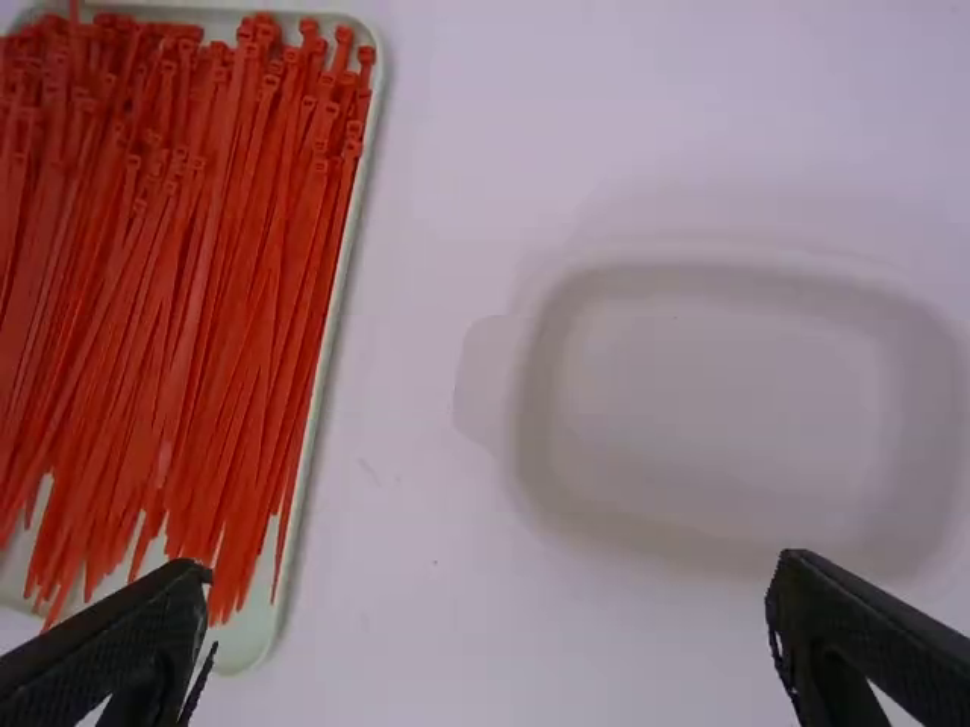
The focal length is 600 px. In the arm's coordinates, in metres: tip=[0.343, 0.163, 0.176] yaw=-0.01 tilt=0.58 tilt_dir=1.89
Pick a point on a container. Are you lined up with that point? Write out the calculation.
Container: pixel (728, 409)
Where the gripper would land: (578, 475)
Gap right in the picture ≈ 0.072 m
Gap up in the picture ≈ 0.032 m
Picture right, in the arm's axes = (cos(yaw), sin(yaw)) = (cos(-0.01), sin(-0.01)) = (1.000, -0.010)
Picture up, in the arm's axes = (-sin(yaw), cos(yaw)) = (0.010, 1.000)
Move = gap right × picture right + gap up × picture up = 0.072 × (1.000, -0.010) + 0.032 × (0.010, 1.000) = (0.072, 0.031) m
New position = tip + move = (0.343, 0.163) + (0.072, 0.031) = (0.415, 0.194) m
Length of the move = √(0.072² + 0.031²) = 0.078 m
Lined up (within 0.02 m)? 0.078 ≥ 0.02, so no
